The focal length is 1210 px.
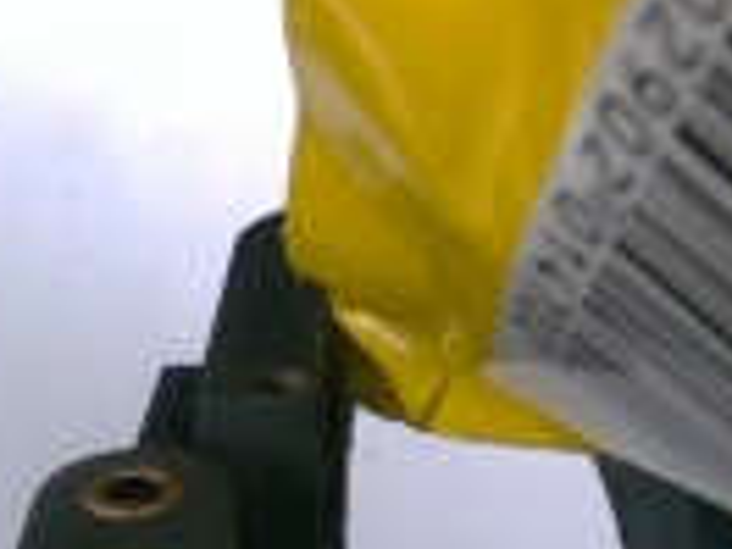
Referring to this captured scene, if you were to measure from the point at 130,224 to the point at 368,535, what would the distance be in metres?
0.099

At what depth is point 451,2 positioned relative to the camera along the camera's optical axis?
6.5 cm

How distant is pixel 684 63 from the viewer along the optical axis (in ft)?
0.174

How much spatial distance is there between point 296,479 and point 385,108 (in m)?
0.026

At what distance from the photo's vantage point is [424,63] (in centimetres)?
6.8

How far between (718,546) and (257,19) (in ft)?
0.841

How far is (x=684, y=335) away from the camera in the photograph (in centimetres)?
6.3

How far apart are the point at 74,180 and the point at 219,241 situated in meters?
0.044

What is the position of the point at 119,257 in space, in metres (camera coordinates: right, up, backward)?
(-0.056, 0.004, -0.277)

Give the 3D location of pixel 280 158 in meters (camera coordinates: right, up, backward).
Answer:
(-0.021, 0.028, -0.289)

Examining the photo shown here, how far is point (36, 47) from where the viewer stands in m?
0.325

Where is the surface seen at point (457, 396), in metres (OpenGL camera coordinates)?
(0.007, -0.009, -0.089)

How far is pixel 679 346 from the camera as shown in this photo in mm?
64

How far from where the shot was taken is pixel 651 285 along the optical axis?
63mm

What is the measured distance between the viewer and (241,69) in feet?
1.013

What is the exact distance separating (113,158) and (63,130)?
0.018 m

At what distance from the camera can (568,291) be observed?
68 millimetres
